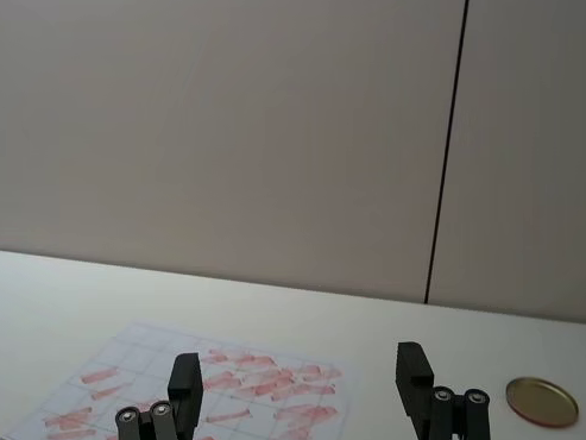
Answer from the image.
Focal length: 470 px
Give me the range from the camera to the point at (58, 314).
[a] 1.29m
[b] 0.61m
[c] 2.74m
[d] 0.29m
b
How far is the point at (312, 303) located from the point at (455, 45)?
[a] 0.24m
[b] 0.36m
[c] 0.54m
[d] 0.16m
b
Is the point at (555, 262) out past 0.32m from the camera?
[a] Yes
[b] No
a
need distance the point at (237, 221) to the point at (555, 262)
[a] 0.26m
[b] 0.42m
b
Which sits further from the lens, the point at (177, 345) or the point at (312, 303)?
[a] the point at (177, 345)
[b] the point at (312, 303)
b
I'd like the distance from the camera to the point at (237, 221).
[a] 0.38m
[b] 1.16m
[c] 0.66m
c
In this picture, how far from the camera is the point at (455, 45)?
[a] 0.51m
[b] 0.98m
a
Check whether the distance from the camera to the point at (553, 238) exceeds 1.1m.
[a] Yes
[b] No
b
